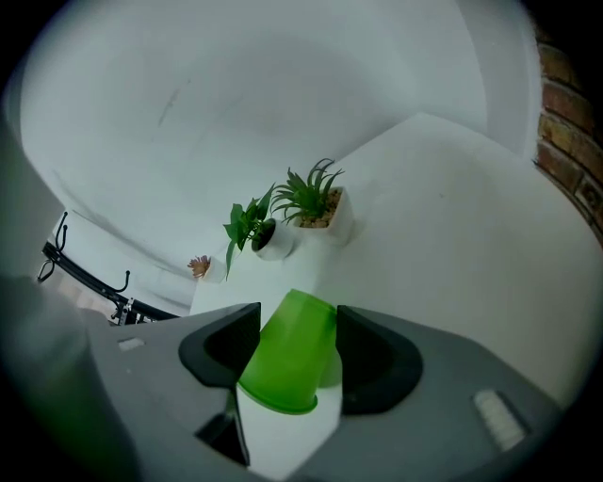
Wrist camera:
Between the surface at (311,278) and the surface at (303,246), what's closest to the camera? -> The surface at (311,278) is closer.
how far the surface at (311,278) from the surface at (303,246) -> Roughly 47 mm.
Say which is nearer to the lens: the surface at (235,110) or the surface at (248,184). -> Looks like the surface at (235,110).
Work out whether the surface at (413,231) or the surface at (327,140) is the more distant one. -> Probably the surface at (327,140).
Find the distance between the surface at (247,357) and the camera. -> Roughly 69 mm.
